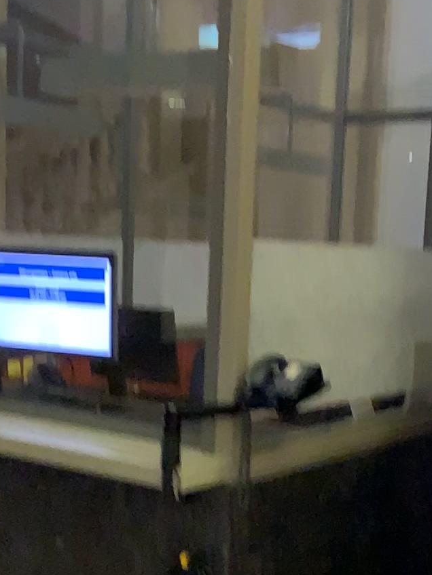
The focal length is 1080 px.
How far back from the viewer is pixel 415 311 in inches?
155

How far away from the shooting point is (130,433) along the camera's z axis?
3.02m

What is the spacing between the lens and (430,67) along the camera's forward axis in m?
4.06

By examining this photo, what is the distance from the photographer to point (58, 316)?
3698 millimetres

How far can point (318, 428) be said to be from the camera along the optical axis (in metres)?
3.21

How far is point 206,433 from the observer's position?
286 centimetres

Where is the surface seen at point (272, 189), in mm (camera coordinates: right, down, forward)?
(201, -344, 3868)

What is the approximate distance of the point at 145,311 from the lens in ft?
15.8

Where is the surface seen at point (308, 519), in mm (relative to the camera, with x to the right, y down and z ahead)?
(278, 707, 3234)

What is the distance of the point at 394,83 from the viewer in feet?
13.2

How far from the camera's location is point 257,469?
2.92 meters
